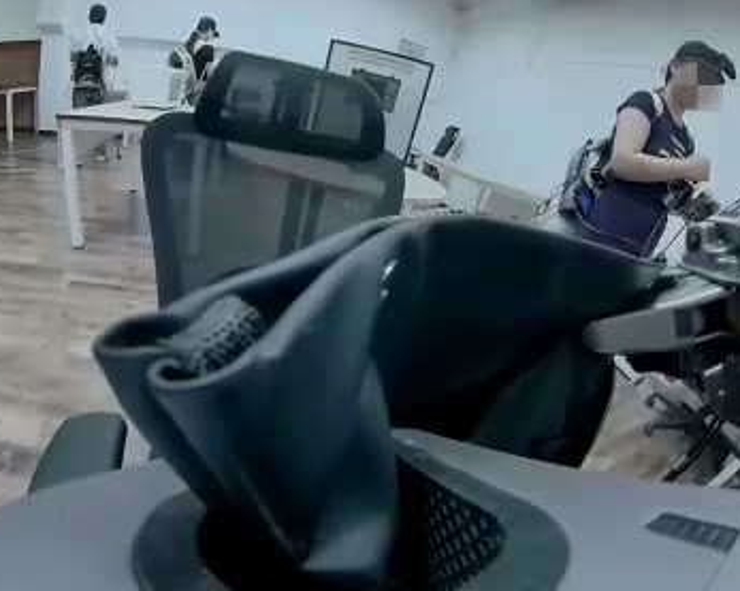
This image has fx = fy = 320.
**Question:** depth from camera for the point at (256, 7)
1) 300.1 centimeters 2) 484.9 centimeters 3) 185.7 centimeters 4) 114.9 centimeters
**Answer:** 1)

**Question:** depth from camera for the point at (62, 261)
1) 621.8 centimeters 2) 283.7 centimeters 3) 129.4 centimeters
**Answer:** 3)

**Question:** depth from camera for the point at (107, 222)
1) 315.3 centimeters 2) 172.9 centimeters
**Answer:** 2)

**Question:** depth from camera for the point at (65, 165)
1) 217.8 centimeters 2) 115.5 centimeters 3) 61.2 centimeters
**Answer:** 2)

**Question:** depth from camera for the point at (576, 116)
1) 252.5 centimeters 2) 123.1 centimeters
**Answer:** 1)

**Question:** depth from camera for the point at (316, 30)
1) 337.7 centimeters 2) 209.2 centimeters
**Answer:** 1)

